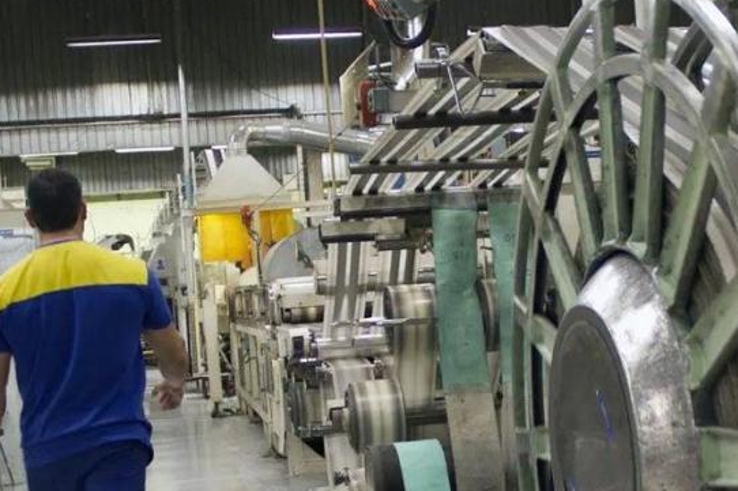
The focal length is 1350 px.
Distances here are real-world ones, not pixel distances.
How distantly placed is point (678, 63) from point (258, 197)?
1224 centimetres

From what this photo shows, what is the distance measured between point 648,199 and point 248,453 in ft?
32.3

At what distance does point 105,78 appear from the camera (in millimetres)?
27729

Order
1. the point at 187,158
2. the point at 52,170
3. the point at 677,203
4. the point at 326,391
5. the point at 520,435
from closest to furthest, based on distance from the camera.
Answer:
the point at 677,203 < the point at 520,435 < the point at 52,170 < the point at 326,391 < the point at 187,158

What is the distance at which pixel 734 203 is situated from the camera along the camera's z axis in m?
2.11

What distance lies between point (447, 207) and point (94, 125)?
22321 millimetres

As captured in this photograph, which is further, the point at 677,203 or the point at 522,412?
the point at 522,412

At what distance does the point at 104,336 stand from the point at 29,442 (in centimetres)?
41

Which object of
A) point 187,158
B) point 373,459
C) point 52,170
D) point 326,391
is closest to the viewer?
point 52,170

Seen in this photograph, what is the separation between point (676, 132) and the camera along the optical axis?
2.79 metres

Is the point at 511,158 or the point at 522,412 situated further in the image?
the point at 511,158

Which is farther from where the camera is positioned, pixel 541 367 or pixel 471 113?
pixel 471 113

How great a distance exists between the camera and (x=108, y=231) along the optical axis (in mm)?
30882

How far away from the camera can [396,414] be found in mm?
6915

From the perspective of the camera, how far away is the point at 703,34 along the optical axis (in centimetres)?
246

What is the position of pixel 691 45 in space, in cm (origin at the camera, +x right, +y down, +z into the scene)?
(61, -38, 253)

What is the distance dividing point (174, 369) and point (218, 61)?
910 inches

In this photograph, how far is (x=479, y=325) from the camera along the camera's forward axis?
6416 millimetres

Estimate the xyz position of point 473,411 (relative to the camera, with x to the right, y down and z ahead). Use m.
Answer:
(0.48, 0.78, 6.29)

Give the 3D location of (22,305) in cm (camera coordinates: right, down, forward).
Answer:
(-109, 20, 448)

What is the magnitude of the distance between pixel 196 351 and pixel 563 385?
16.0 meters

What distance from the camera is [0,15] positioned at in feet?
88.6

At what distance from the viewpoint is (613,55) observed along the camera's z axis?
9.43 ft
